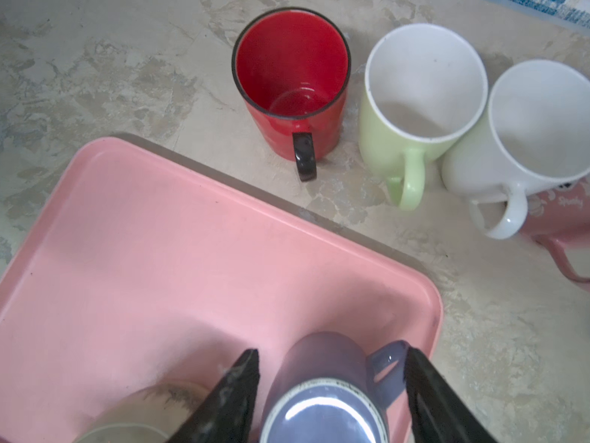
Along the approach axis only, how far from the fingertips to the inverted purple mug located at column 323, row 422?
Around 2 cm forward.

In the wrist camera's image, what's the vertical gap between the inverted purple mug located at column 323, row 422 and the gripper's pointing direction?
It's 7 cm down.

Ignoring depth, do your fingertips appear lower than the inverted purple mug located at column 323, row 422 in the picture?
No.

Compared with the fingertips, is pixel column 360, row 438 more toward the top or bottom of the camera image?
Pixel column 360, row 438 is nearer the bottom of the camera image than the fingertips.

